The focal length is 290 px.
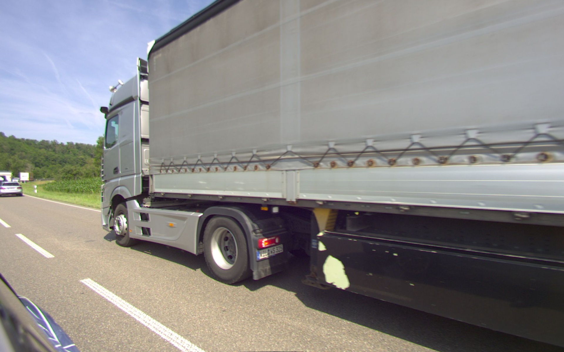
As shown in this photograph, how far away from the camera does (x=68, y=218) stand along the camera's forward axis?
12.0m

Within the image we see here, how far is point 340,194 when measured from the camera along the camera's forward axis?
282 centimetres

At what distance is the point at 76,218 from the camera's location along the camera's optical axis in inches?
470

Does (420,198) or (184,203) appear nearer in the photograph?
(420,198)

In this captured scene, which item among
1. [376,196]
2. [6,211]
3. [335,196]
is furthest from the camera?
[6,211]

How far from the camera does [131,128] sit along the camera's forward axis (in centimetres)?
622

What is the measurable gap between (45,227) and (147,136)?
6.96 m

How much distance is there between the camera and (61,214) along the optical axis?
13.2 m

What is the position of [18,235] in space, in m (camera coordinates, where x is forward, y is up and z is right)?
(8.14, -1.65, -7.20)

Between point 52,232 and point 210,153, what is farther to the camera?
point 52,232

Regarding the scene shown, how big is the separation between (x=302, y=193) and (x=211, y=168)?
3.02 meters

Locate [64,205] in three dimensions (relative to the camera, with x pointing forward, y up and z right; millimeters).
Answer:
(18368, -1864, -13355)

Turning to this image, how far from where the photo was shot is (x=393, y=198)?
2610mm

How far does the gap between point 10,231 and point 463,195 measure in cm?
1177

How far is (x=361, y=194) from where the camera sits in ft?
8.89

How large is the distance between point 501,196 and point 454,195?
29cm

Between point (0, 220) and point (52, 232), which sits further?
point (0, 220)

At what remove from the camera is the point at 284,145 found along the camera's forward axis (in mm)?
3363

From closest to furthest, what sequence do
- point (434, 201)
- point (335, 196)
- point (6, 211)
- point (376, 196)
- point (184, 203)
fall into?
1. point (434, 201)
2. point (376, 196)
3. point (335, 196)
4. point (184, 203)
5. point (6, 211)

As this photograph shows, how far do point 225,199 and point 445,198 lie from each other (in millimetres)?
4641

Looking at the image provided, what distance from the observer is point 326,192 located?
292 centimetres

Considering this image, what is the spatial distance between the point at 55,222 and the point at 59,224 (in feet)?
2.48

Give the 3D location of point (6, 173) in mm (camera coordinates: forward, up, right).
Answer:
(72828, 470, -67398)
